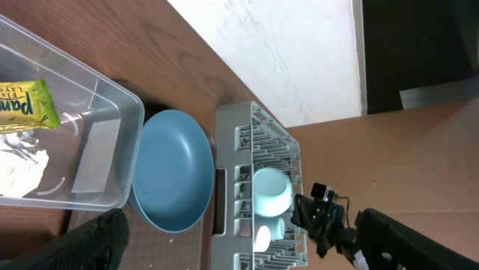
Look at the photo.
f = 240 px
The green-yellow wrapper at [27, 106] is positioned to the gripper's left.
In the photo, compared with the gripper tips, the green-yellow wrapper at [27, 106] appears higher.
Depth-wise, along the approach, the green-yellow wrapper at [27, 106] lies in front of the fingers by 14.6 cm.
